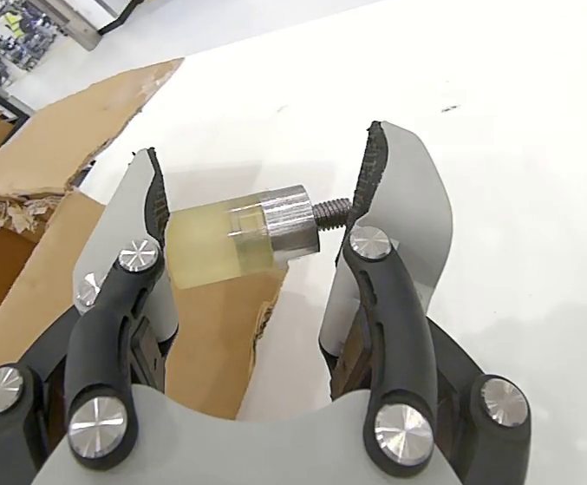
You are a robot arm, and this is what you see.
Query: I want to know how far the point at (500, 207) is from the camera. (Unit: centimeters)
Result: 23.8 cm
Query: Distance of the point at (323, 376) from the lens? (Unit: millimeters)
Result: 267 mm
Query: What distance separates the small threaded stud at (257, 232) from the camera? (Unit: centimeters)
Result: 12.1 cm
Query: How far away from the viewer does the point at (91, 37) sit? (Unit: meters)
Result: 4.077 m
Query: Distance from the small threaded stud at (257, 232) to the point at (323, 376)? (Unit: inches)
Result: 6.6 in
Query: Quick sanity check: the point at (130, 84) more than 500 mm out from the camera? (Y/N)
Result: N
